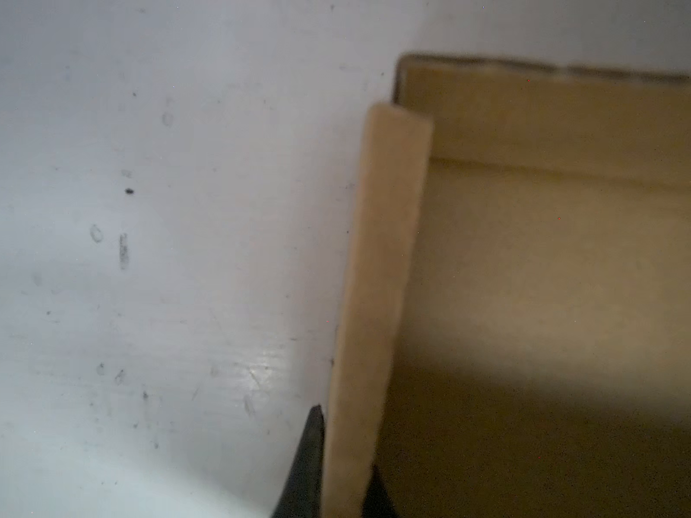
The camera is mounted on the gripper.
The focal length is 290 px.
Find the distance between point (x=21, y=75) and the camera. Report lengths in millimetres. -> 85 mm
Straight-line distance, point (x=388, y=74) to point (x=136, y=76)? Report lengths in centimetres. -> 7.6 cm
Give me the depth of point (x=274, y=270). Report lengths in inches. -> 3.8 in
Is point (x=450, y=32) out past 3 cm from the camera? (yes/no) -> yes
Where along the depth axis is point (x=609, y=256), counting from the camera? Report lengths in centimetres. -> 8.8 cm
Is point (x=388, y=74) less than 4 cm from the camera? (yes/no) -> no
